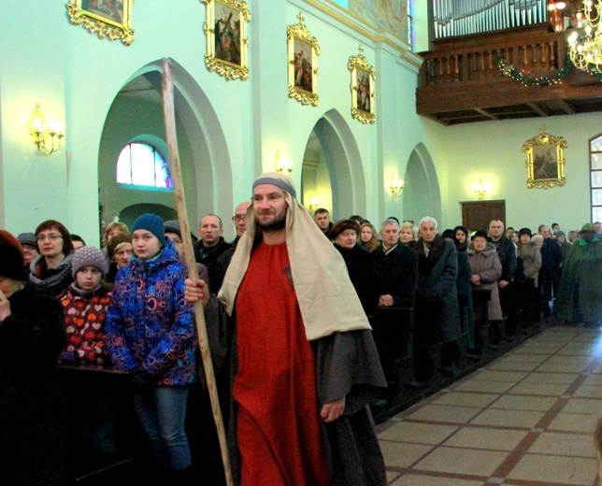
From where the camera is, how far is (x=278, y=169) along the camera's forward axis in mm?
13203

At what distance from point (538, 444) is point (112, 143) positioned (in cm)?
1309

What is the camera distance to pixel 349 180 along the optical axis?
667 inches

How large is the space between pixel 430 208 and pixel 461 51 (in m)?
4.44

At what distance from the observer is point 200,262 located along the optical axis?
6.82m

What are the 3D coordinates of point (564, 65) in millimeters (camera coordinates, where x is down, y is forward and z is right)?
(-4096, 18031, 6085)

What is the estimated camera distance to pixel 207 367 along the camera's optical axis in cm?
332

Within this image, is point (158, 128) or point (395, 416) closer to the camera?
point (395, 416)

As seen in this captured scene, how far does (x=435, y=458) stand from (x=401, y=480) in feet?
1.95

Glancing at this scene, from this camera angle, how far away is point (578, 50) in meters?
14.9

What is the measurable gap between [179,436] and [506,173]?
18.3 m

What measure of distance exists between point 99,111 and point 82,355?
610 cm

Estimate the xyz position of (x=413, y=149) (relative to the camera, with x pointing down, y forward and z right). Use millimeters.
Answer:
(-2380, 19750, 2853)

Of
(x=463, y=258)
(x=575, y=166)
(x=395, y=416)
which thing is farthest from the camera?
(x=575, y=166)

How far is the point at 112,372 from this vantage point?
419 cm

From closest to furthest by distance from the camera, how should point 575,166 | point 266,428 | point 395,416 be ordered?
point 266,428, point 395,416, point 575,166

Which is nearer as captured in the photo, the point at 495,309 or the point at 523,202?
the point at 495,309

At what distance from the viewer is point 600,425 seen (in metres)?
1.77

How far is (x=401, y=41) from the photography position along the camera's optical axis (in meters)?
18.4

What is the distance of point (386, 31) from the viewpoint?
17484mm

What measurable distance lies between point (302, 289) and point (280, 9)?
10875mm

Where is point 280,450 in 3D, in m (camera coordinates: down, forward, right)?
(0.90, 3.38, -0.09)

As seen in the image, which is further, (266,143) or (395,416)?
(266,143)
